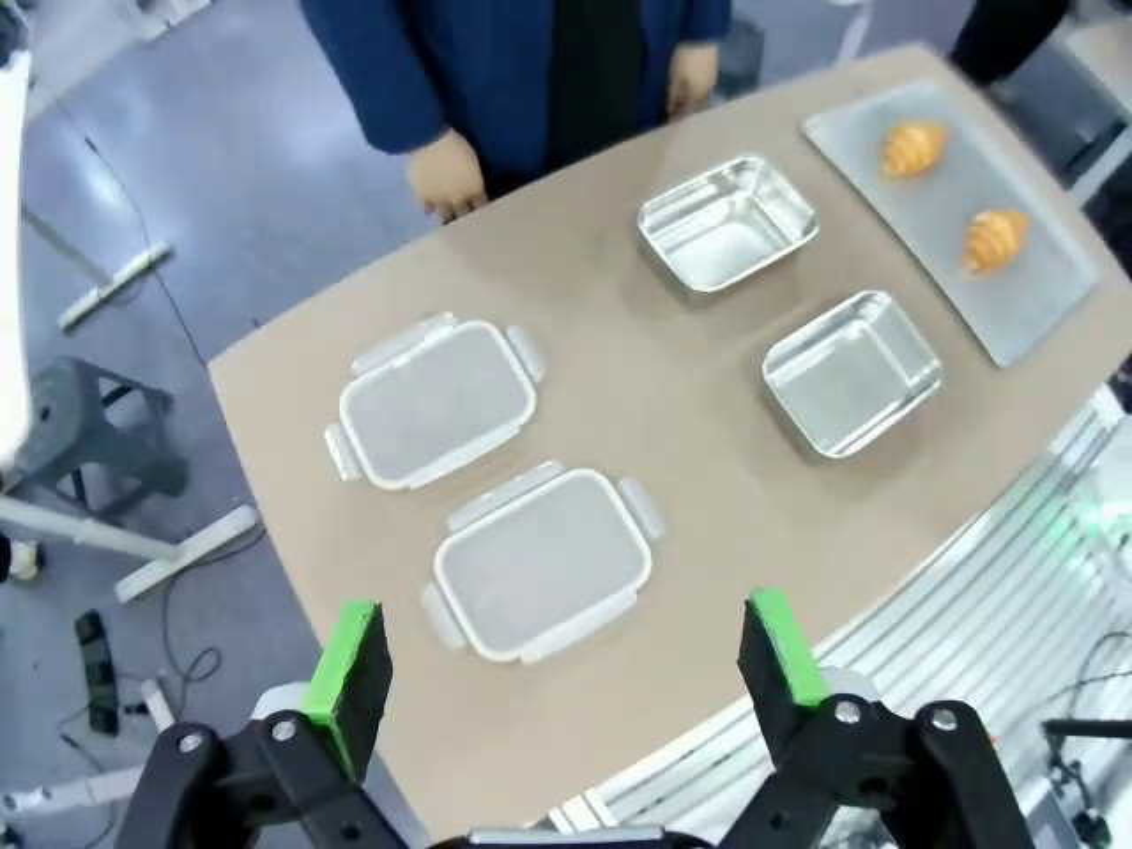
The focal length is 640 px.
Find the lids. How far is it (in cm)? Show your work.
Location: (542, 556)
Endpoints: (433, 621), (650, 503)
Span in the image = √((650 - 433)² + (621 - 503)²) = 247 px
True span ≈ 23.6 cm
Distance = focal length × true span / span in the image = 640 × 23.6 / 247 = 61.1 cm
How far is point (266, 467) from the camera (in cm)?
62.6
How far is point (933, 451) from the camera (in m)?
0.623
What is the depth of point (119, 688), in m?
1.376
